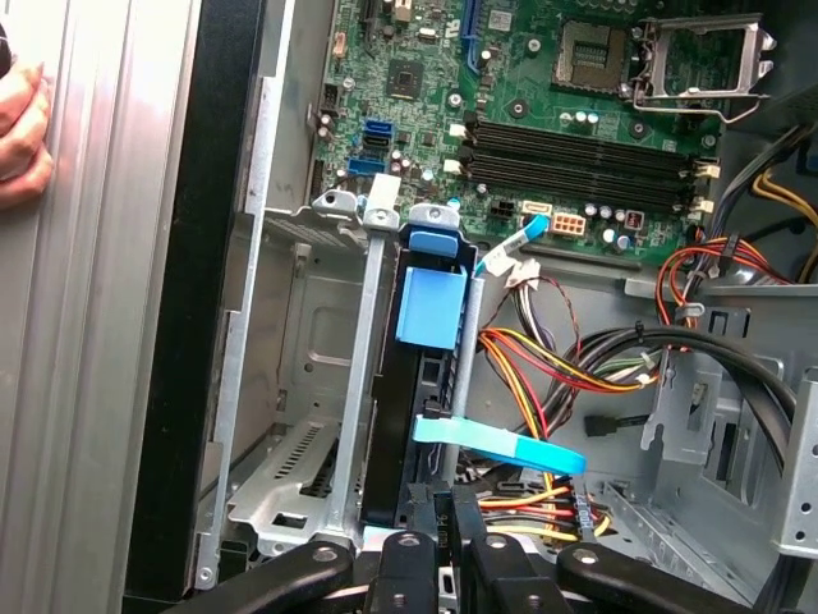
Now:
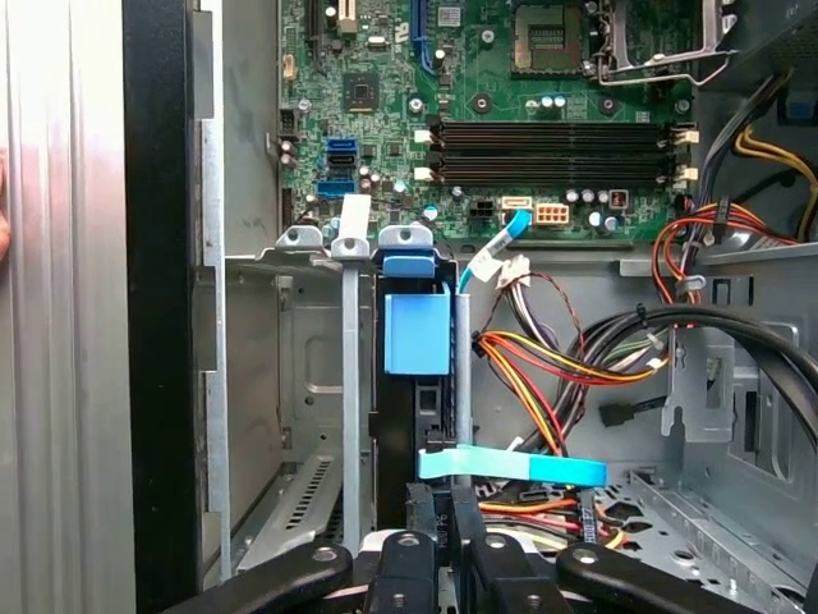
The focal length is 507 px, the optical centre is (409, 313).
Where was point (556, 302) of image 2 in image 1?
[560, 308]
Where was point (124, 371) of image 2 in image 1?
[135, 312]
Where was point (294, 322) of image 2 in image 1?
[306, 290]
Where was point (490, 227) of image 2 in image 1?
[507, 227]
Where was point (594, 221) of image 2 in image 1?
[608, 238]
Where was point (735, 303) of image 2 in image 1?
[729, 335]
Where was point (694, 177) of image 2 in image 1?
[709, 210]
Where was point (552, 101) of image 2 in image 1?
[586, 117]
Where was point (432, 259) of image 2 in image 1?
[456, 240]
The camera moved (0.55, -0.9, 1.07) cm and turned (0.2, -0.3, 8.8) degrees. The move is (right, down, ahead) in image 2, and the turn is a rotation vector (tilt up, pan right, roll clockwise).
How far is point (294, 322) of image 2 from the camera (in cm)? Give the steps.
Same point in image 1: (306, 290)
Lens distortion: small
Corrected for the turn = (306, 290) rotated by (-0.2, 0.3, -8.8) degrees = (307, 308)
Disparity in y = 308 - 322 = -14 px
Pixels from centre = 308 - 313 = -5 px
Depth = (focal length · move down - pixels from centre · move ahead) / disparity = (507 · (-0.9) - (-5) · 1.07) / (-14) = (-456.3 - (-5.35)) / (-14) = -450.95 / (-14) = 32.2 cm
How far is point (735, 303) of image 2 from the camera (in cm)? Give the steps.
Same point in image 1: (729, 335)
Lens distortion: small
Corrected for the turn = (729, 335) rotated by (-0.2, 0.3, -8.8) degrees = (732, 287)
Disparity in y = 287 - 303 = -16 px
Pixels from centre = 287 - 313 = -26 px
Depth = (focal length · move down - pixels from centre · move ahead) / disparity = (507 · (-0.9) - (-26) · 1.07) / (-16) = (-456.3 - (-27.82)) / (-16) = -428.48 / (-16) = 26.8 cm
